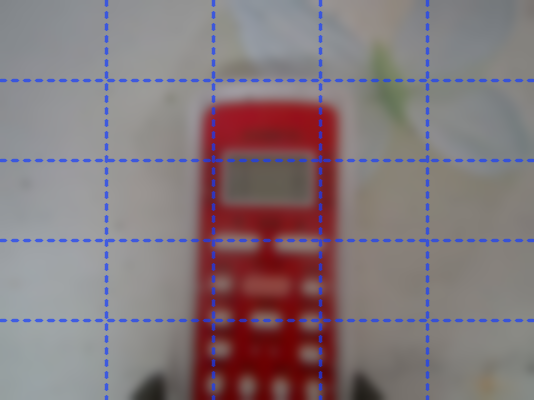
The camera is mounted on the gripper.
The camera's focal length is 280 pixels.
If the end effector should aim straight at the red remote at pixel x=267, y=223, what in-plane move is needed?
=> 0.5 cm right; 5.0 cm up
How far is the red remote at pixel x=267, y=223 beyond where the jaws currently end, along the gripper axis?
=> approximately 1.5 cm
